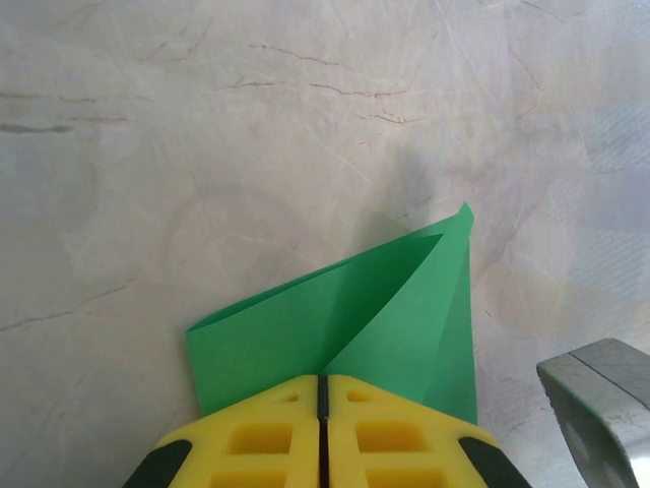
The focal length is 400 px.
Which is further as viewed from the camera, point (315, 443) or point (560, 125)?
point (560, 125)

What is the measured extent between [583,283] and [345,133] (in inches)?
6.67

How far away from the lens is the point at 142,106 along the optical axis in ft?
0.206

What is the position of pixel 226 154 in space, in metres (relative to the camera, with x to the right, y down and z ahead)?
(-0.017, -0.017, 0.073)

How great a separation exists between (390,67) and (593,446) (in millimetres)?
101

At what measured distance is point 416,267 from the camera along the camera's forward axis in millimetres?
104

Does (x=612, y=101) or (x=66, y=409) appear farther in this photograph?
(x=612, y=101)

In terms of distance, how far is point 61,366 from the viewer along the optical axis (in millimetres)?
61

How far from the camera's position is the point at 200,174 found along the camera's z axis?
0.070 metres

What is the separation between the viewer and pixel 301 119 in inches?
3.20

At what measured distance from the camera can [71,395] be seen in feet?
0.206

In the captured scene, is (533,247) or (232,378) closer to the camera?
(232,378)

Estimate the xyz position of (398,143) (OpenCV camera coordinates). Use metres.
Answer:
(0.020, -0.025, 0.100)

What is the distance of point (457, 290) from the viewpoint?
12.3cm

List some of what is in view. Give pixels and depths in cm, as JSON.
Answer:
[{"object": "green paper", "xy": [345, 315], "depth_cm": 9.3}]

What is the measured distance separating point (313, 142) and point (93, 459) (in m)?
0.070

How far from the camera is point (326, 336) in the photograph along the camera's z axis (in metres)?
0.091

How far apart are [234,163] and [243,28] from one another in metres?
0.024
